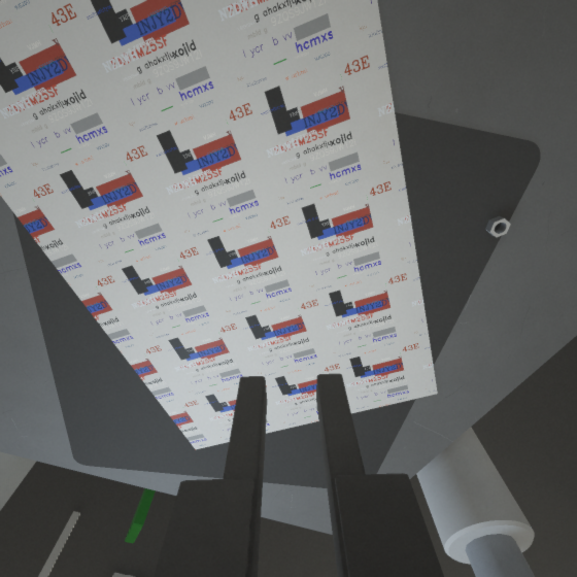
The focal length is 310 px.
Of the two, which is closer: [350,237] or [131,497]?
[350,237]

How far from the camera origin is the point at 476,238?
0.602 ft

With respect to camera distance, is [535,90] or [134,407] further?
[134,407]

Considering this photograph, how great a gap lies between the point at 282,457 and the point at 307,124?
0.878 ft

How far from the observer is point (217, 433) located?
0.868 ft

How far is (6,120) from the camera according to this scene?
0.500 ft

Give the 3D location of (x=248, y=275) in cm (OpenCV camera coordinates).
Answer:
(-2.5, -0.8, 19.4)

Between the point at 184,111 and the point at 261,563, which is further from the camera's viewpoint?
the point at 261,563

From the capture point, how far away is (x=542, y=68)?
0.474 feet

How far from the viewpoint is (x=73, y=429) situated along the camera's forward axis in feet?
0.857

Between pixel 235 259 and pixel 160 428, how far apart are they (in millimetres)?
171

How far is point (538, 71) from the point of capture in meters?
0.145

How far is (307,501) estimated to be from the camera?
0.317m

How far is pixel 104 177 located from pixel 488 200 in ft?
0.687

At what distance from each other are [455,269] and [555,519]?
8.842 ft

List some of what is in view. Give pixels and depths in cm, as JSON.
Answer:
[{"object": "nut", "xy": [501, 230], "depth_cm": 17.8}]

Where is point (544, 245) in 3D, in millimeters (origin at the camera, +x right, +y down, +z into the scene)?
(153, -26, 186)

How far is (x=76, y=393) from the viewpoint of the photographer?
0.241 m
